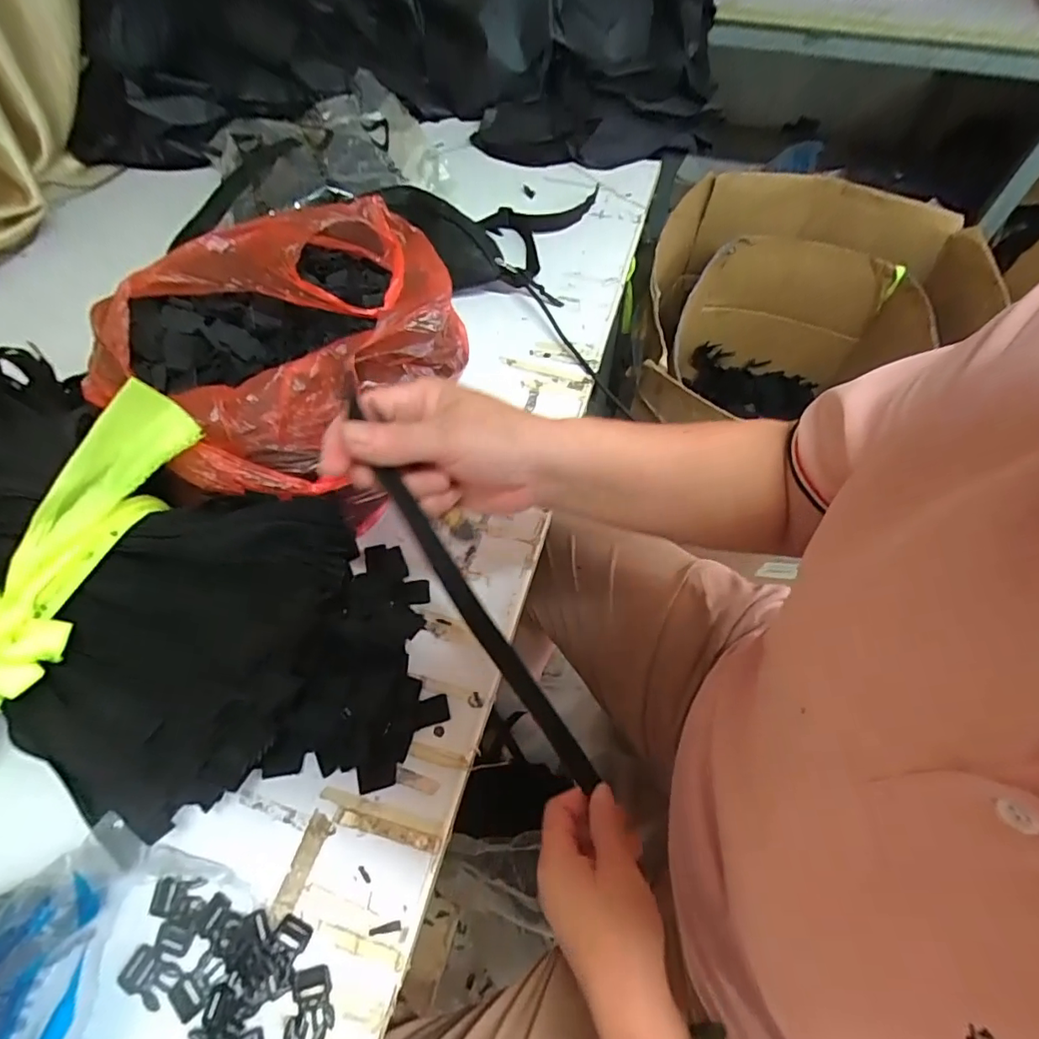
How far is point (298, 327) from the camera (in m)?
0.403
